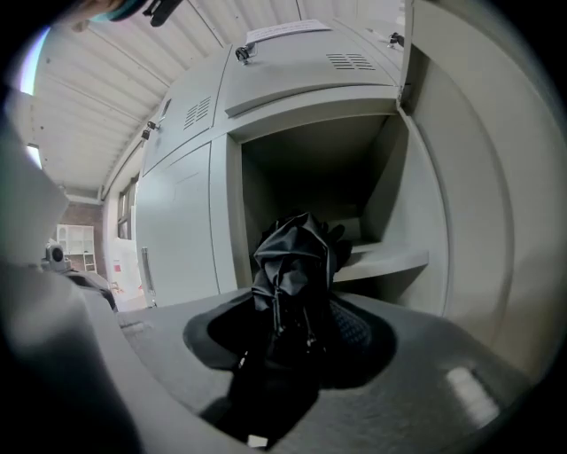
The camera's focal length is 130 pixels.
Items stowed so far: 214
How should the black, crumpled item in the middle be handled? Gently, keeping loose folds from snagging
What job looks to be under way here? A black item seems to be being put into or taken out of an open compartment.
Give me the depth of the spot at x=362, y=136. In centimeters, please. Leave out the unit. 24.0
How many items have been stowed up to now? 214 items
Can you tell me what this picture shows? A wide-angle view of pale grey metal lockers, one standing open, with a black, folded-looking item held in front of it.
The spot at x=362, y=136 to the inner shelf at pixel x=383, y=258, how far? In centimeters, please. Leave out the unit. 25.4
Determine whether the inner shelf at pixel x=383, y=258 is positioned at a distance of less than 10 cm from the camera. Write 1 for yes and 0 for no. 0
